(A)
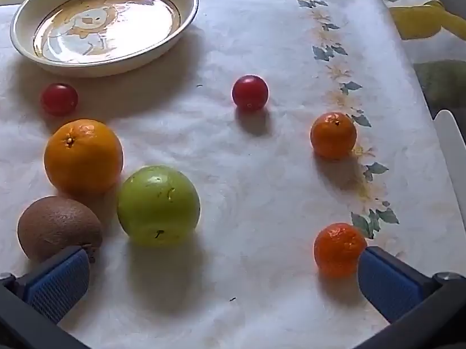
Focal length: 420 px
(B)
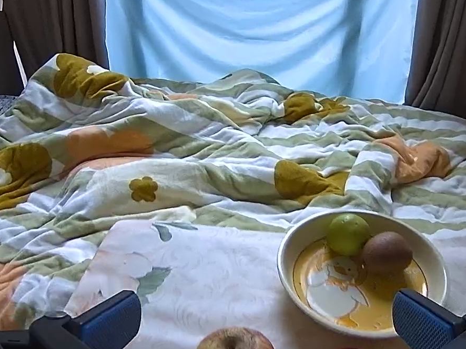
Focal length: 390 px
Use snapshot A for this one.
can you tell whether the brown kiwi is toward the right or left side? left
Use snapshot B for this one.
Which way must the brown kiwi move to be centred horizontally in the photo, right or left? left
